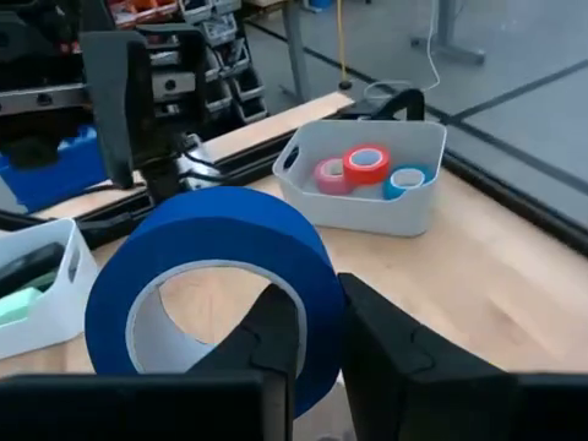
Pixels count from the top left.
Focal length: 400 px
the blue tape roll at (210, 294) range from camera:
46.6 cm
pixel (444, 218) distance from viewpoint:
49.8 cm
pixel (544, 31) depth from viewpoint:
305.2 cm
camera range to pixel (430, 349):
6.5 cm
